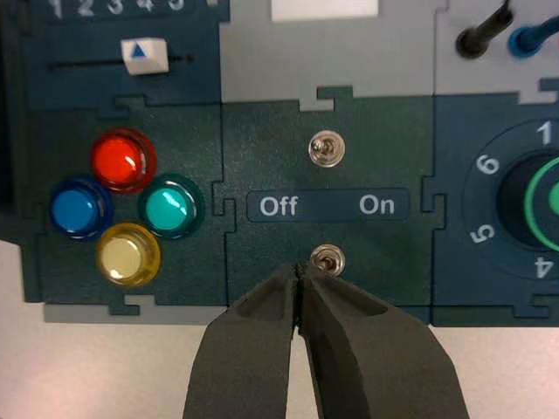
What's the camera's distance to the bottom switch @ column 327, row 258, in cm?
Depth: 17.7 cm.
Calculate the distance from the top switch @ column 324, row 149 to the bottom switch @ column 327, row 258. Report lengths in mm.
Best guess: 52 mm.
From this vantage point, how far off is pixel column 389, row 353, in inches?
2.9 in, roughly.
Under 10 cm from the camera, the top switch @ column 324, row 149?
no
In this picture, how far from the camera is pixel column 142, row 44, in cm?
Looks like 16.1 cm.
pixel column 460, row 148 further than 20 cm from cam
no
